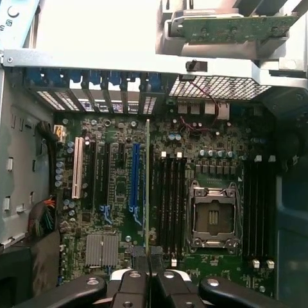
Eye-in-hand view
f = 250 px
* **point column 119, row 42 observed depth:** 39.5 cm.
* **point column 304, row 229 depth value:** 32.3 cm.
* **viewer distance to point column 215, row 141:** 38.4 cm.
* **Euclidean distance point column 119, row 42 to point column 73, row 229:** 29.4 cm.
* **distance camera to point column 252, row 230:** 37.6 cm.
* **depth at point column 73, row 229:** 35.5 cm.
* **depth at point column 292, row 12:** 33.6 cm.
